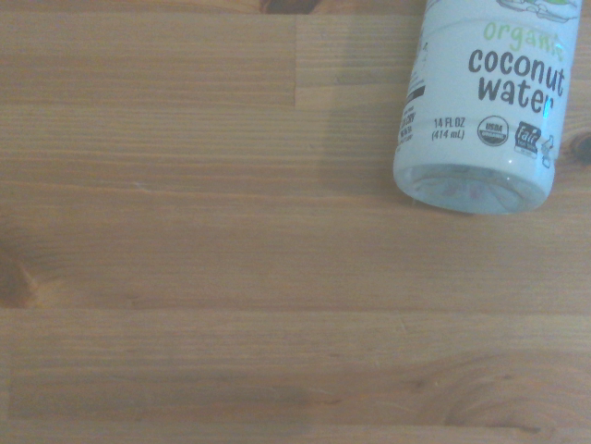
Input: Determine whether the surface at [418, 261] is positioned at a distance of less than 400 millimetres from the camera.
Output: yes
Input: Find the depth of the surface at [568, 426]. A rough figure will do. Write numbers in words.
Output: two hundred twenty-one millimetres
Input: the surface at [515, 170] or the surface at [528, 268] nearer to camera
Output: the surface at [515, 170]
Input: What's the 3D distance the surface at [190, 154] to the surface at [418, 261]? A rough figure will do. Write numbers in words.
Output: one hundred four millimetres
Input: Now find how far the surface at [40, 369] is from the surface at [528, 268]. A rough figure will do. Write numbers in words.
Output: two hundred one millimetres
